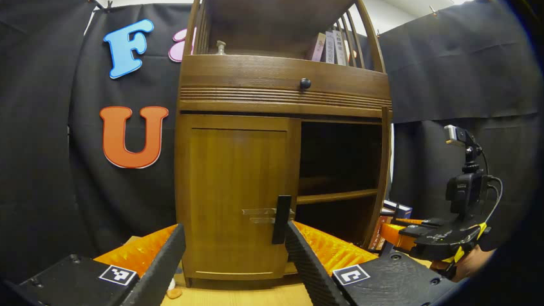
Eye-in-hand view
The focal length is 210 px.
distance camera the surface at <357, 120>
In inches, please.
19.2 inches.

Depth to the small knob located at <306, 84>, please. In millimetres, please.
447 millimetres.

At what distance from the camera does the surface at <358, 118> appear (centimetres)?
48.8 centimetres.

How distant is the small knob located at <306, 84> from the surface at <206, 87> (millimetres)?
228 millimetres.

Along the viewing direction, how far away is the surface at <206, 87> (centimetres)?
41.3 centimetres.

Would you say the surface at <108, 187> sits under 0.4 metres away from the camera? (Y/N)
N.

